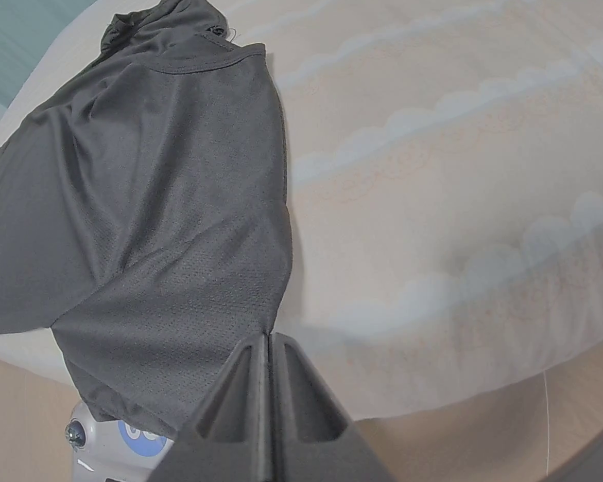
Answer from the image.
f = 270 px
<question>How much distance separates the camera from the spot at pixel (125, 42), in cm? Digits only.</question>
<answer>26.0</answer>
<question>which is nearer, the spot at pixel (403, 199) or the spot at pixel (57, 285)</question>
<answer>spot at pixel (403, 199)</answer>
<question>farther from camera: the spot at pixel (307, 4) than the spot at pixel (424, 407)?</question>
<answer>yes</answer>
<question>Please tell me the depth of the spot at pixel (177, 44) as seen from the camera. Give it in cm. Digits only.</question>
<answer>18.1</answer>
<question>Can you tell how far the spot at pixel (356, 381) is from the camera, in cm? Digits only.</question>
<answer>10.8</answer>
